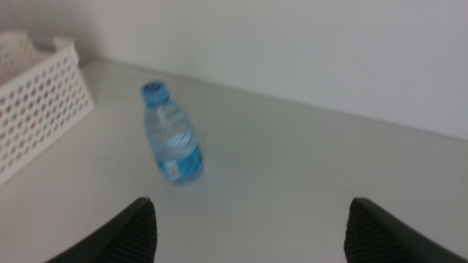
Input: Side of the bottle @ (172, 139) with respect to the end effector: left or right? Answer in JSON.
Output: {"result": "left"}
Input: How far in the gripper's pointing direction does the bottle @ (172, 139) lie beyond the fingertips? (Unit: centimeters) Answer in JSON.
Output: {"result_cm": 29.4}
